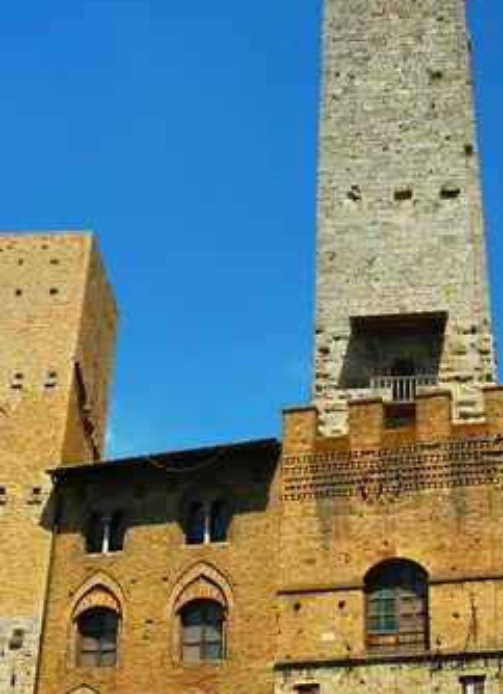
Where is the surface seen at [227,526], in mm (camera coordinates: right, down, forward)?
(-465, 3514, 21279)

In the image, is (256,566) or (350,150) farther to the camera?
(350,150)

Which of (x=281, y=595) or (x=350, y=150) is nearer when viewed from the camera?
(x=281, y=595)

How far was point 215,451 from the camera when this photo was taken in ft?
70.6

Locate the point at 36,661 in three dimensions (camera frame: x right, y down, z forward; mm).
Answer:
(-4169, 6116, 21295)

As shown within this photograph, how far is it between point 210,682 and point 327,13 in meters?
17.5

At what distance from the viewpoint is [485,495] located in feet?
64.7

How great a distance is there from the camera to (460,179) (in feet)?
83.3

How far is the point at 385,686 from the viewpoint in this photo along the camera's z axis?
18.7 m

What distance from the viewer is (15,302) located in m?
25.4

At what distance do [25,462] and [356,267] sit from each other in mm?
8516

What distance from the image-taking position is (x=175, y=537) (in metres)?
21.5

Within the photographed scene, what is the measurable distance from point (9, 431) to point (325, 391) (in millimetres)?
6878

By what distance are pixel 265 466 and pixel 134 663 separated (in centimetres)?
447

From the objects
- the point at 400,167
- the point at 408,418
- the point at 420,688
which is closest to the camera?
the point at 420,688

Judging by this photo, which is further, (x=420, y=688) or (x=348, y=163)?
(x=348, y=163)

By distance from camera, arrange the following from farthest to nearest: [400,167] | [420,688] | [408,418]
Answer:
[400,167] > [408,418] > [420,688]

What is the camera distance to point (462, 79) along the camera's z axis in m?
26.7

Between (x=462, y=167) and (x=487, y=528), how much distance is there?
9747 millimetres

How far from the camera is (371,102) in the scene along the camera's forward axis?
88.7 ft

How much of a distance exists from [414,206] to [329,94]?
412cm

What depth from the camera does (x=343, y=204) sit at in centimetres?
2586

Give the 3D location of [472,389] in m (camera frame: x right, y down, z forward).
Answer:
(4.69, 0.90, 22.87)
